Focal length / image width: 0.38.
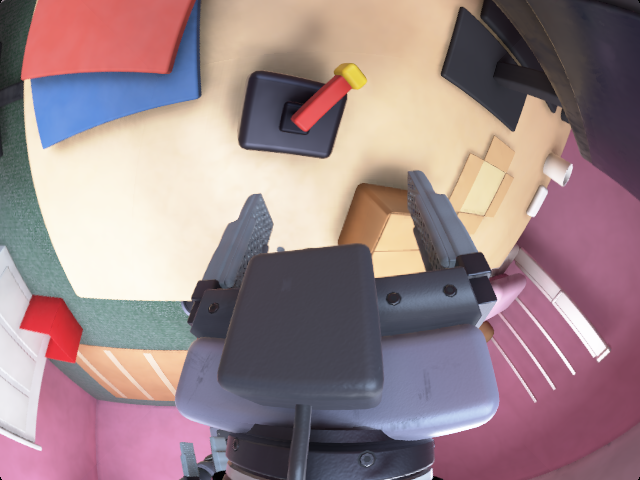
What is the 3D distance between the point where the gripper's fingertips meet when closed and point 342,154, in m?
0.183

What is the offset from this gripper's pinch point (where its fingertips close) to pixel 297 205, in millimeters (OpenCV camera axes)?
(-43, -22, 186)

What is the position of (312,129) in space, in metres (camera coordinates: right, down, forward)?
(-0.007, -0.107, 0.217)

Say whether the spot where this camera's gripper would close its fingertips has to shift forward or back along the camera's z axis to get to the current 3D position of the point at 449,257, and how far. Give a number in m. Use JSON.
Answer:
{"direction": "back", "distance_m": 0.071}

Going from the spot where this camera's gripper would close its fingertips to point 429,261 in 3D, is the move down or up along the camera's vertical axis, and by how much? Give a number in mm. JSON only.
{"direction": "down", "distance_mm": 38}

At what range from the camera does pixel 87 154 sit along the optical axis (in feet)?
0.602

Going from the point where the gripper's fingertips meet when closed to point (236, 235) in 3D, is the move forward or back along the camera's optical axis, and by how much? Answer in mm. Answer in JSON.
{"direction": "back", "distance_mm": 32}

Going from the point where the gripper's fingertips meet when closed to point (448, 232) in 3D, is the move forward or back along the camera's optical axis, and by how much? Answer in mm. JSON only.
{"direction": "back", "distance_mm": 63}

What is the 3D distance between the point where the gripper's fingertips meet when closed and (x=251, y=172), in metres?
0.174

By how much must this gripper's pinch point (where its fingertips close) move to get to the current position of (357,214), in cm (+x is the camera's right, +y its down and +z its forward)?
(4.5, -1.0, 19.3)

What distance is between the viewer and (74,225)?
22.0 cm

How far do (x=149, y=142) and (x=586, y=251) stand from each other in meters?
2.570

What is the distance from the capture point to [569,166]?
42.7 centimetres

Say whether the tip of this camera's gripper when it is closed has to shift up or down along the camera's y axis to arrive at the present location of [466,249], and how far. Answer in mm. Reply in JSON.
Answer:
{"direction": "down", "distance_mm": 31}

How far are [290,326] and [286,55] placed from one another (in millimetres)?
281

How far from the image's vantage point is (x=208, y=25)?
0.161m

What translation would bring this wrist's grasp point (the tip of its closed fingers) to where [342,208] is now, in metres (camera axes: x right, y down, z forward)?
(0.025, -0.022, 0.216)

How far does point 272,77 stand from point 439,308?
0.212m

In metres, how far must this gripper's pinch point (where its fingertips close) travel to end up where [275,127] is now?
0.105

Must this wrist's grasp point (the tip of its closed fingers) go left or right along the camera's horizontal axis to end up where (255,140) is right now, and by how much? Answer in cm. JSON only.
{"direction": "left", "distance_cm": 7.0}
